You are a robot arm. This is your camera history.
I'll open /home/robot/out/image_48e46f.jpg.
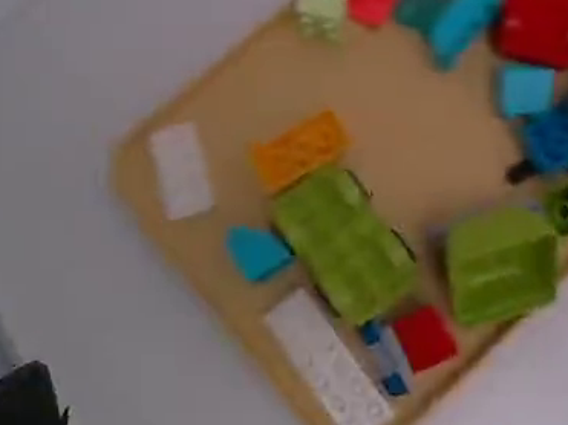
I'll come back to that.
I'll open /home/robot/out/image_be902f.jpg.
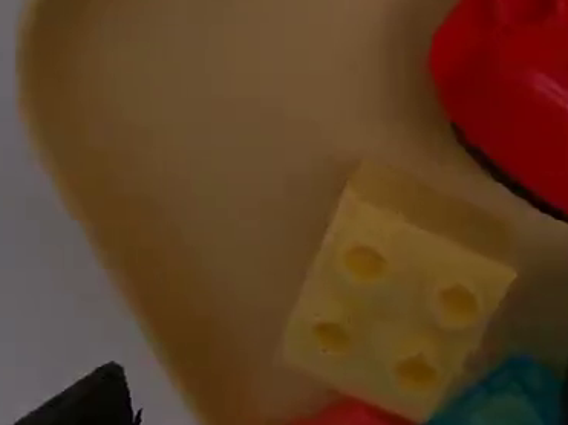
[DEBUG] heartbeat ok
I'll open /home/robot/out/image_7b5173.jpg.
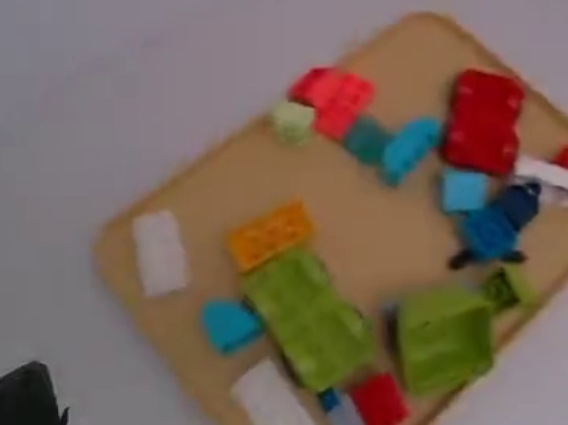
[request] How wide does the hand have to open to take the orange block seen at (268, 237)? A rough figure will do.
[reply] 3 centimetres
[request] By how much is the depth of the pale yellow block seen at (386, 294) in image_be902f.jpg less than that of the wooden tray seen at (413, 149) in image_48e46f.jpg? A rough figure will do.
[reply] 30 centimetres
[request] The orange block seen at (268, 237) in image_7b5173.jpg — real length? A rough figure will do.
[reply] 6 centimetres
